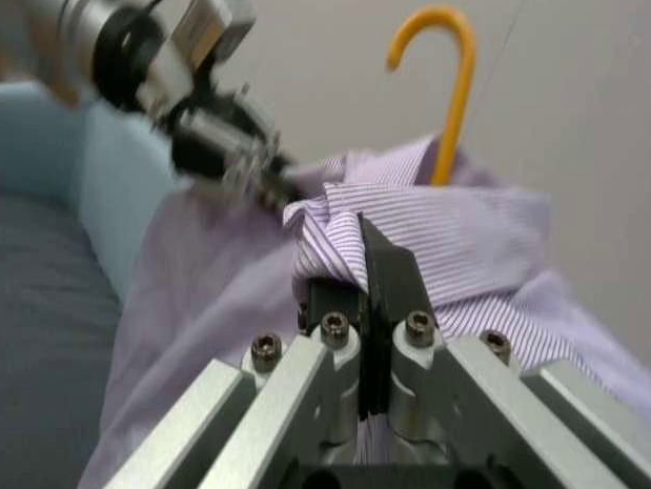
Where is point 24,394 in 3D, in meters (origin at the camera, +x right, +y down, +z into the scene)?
(-0.580, 0.218, 0.647)

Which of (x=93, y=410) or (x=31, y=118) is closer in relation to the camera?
(x=93, y=410)

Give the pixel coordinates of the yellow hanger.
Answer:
[466, 69]

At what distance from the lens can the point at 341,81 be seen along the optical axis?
0.810m

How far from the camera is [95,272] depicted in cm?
103.5

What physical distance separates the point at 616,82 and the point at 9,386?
3.727 ft

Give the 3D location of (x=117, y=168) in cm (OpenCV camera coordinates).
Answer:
(-69.0, -18.8, 111.9)

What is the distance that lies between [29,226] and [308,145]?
0.867 m

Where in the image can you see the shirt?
[409,244]

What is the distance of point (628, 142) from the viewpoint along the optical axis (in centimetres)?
53.0

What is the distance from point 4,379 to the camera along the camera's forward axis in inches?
25.51

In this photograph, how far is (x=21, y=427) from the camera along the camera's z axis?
605mm

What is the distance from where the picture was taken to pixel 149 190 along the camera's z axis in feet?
3.344

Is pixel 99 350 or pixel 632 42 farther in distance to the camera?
pixel 99 350

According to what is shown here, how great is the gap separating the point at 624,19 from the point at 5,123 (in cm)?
155.0

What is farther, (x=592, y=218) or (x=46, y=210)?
(x=46, y=210)

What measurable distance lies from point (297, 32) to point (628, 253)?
0.774 m

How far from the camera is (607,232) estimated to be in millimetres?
545

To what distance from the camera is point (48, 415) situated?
645 millimetres
